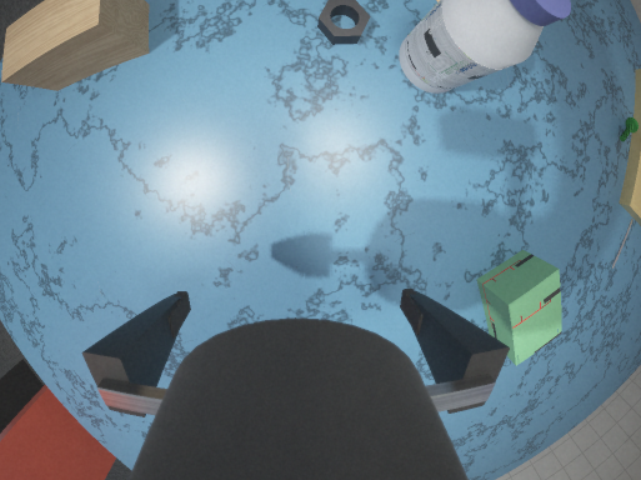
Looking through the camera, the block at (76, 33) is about 11.0 cm away.
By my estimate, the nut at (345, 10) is 17.5 cm from the camera.
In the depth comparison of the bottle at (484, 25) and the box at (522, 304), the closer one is the bottle.
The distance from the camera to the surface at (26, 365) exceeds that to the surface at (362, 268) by 75.0 cm.
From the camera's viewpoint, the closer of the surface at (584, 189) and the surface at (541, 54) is the surface at (541, 54).
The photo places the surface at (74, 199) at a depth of 20.6 cm.
